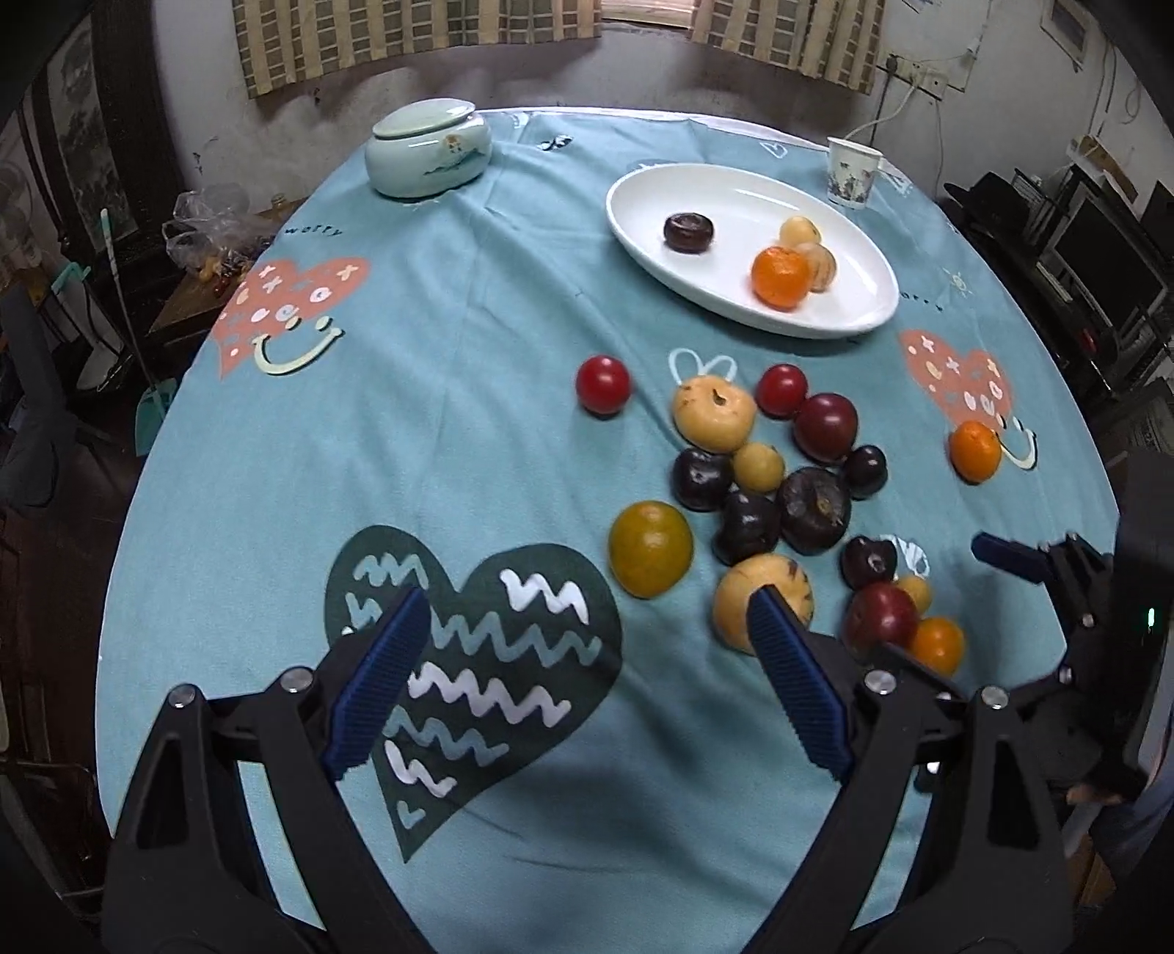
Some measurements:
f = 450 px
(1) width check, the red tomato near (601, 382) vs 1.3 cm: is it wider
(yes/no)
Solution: Yes
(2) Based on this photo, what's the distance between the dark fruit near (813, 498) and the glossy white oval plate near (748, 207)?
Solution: The dark fruit near (813, 498) and the glossy white oval plate near (748, 207) are 32.0 cm apart.
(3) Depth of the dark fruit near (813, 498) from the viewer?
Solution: The scene depth at the dark fruit near (813, 498) is 20.6 cm.
